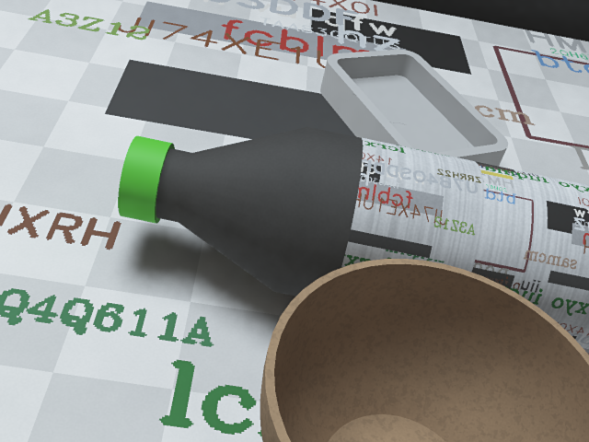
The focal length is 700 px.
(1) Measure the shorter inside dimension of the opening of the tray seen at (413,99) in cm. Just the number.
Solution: 4.9
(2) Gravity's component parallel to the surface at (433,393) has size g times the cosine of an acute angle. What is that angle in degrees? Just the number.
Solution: 40
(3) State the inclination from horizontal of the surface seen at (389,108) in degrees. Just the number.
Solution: 0
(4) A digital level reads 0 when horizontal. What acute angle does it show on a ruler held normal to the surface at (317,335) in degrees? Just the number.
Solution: 18
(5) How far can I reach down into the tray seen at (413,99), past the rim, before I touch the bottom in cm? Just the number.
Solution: 1.4
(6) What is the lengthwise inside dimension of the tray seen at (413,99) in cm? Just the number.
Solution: 8.7
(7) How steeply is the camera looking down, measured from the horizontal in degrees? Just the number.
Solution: 40
